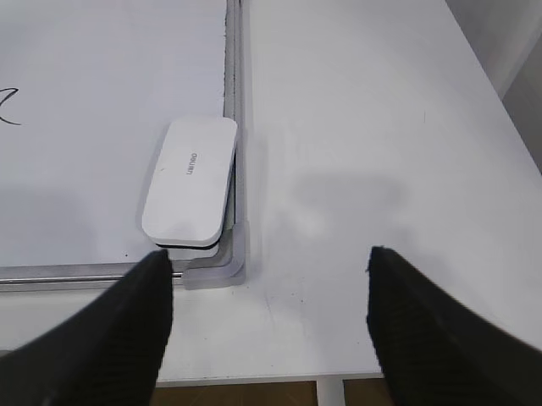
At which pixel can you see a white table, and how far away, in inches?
column 363, row 128, 17.1in
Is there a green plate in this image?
no
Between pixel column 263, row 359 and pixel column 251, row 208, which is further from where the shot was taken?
pixel column 251, row 208
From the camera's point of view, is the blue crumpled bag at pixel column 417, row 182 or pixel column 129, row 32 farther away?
I can't tell, because I don't see any blue crumpled bag.
